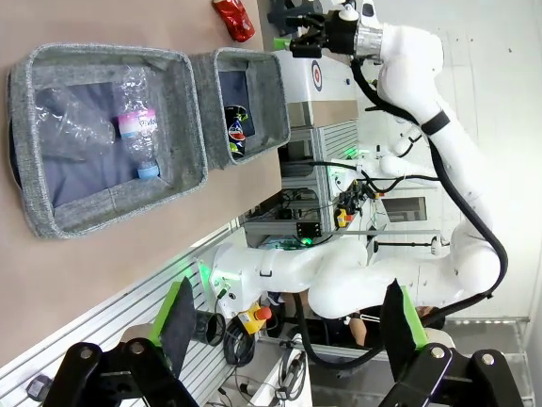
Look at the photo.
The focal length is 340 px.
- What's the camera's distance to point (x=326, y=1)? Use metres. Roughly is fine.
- 3.02 metres
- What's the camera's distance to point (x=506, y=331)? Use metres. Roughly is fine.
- 2.95 metres
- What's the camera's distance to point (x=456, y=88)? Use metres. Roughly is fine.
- 2.73 metres
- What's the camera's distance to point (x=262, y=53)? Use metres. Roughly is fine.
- 0.71 metres
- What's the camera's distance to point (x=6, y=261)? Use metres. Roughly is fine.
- 0.32 metres
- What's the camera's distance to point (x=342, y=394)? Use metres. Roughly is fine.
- 3.01 metres
